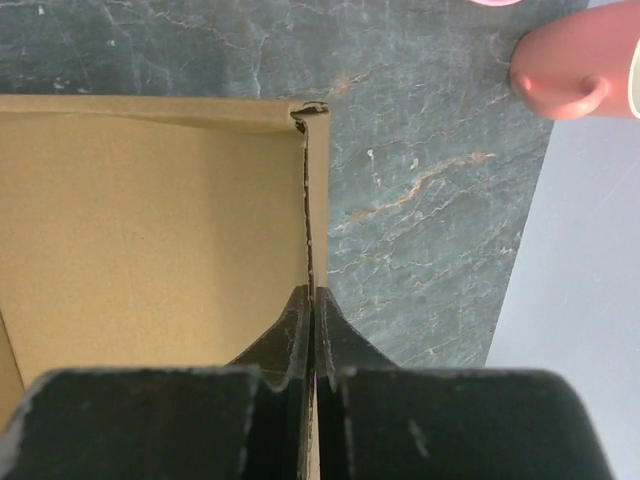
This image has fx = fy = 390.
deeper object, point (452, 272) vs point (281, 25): Point (452, 272)
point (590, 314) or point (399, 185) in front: Point (399, 185)
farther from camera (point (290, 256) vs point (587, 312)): Point (587, 312)
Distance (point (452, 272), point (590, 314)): 16.0 centimeters
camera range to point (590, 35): 28.1 centimeters
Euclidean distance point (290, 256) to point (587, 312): 38.5 centimeters
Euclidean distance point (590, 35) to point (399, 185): 17.2 centimeters
